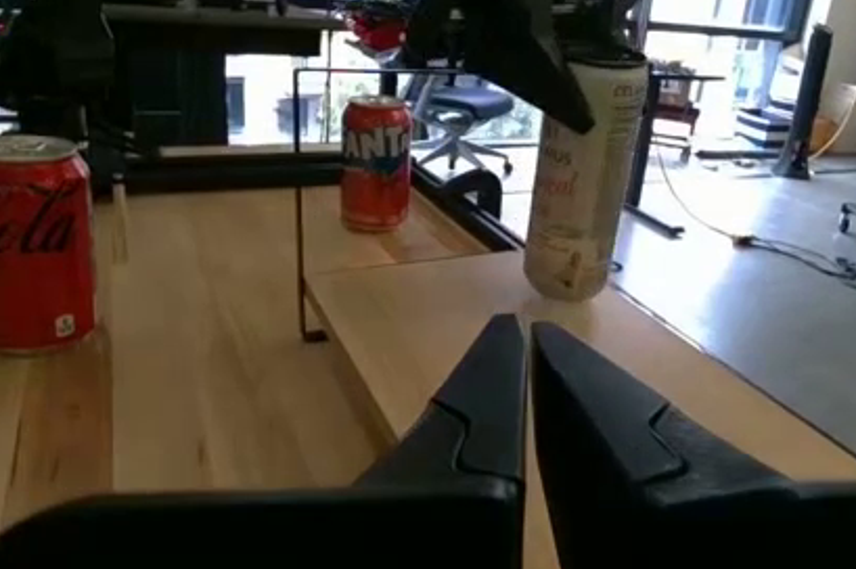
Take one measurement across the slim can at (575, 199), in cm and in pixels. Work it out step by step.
Actual size ≈ 14.7 cm
Opposite edges: (554, 298), (605, 61)
Size in pixels = √((605 − 554)² + (298 − 61)²) = 242 px
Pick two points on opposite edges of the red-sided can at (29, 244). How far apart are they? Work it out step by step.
Actual size ≈ 12.7 cm
Opposite edges: (23, 137), (36, 350)
Size in pixels = √((36 − 23)² + (350 − 137)²) = 213 px
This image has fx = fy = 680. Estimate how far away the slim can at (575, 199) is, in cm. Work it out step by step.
Distance from the camera = focal length × actual size / size in pixels = 680 × 14.7 / 242 = 41.3 cm
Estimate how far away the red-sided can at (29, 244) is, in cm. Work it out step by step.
Distance from the camera = focal length × actual size / size in pixels = 680 × 12.7 / 213 = 40.5 cm
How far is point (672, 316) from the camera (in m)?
2.471
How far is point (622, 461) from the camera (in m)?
0.062
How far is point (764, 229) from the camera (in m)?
3.414
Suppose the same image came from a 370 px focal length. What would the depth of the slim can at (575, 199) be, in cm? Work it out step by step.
Distance from the camera = focal length × actual size / size in pixels = 370 × 14.7 / 242 = 22.5 cm
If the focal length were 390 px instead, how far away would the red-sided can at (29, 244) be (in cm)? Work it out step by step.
Distance from the camera = focal length × actual size / size in pixels = 390 × 12.7 / 213 = 23.3 cm
